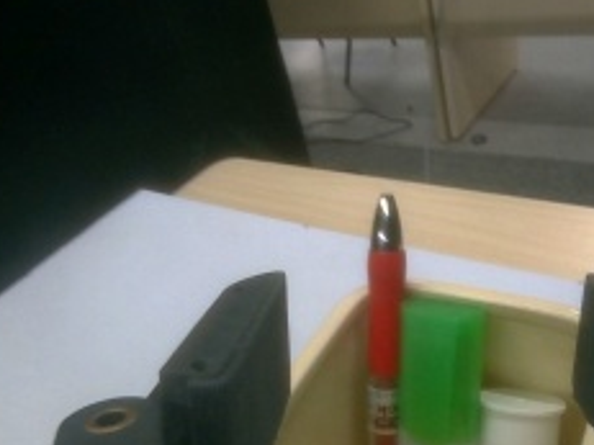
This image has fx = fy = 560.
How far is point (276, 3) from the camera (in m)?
1.766
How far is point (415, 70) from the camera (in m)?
2.266
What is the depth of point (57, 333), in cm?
37.6
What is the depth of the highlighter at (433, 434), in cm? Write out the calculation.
True size ≈ 2.3 cm
Edges: (400, 434), (477, 436)
Apparent size = sqrt((477 - 400)^2 + (436 - 434)^2) = 77 px
Distance = focal length * true size / apparent size = 560 * 2.3 / 77 = 16.7 cm
